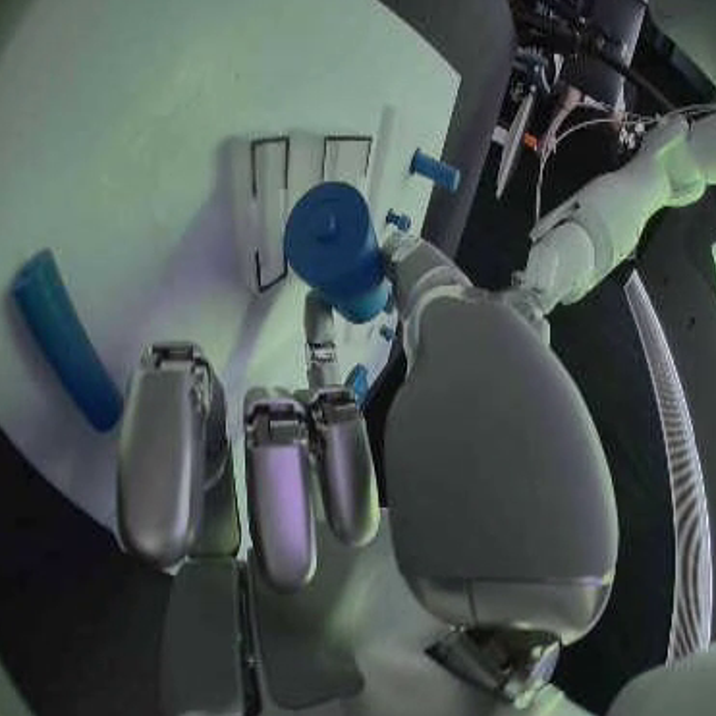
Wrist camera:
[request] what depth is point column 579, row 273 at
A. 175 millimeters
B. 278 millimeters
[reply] B
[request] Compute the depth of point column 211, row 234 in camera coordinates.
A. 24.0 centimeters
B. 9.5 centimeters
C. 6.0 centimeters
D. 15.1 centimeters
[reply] B
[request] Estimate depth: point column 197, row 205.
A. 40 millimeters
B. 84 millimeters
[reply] B
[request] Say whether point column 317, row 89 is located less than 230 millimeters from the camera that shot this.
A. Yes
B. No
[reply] A
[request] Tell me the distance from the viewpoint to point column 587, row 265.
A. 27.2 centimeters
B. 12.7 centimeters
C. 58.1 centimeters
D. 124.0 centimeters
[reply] A
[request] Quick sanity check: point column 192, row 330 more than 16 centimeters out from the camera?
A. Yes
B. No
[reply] B
